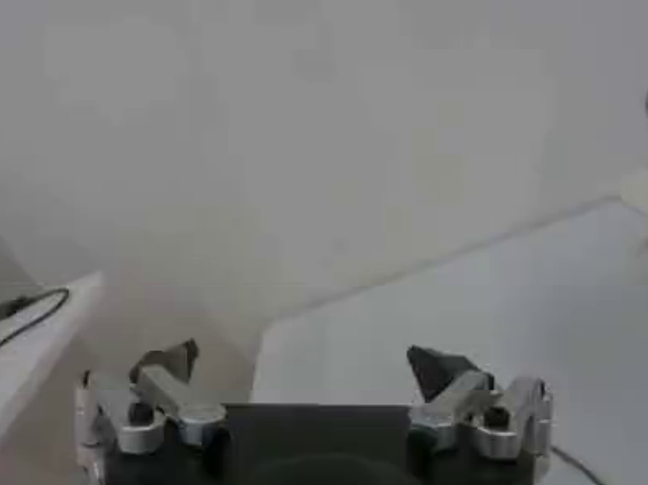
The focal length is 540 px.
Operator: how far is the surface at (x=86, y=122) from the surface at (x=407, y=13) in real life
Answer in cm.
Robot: 43.7
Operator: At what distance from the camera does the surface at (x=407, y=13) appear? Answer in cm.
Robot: 63.0
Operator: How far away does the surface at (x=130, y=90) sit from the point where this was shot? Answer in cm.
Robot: 68.0
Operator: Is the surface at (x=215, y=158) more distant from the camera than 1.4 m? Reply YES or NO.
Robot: NO
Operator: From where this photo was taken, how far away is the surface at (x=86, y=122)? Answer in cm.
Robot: 70.0
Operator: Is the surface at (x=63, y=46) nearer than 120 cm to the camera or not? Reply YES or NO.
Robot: YES
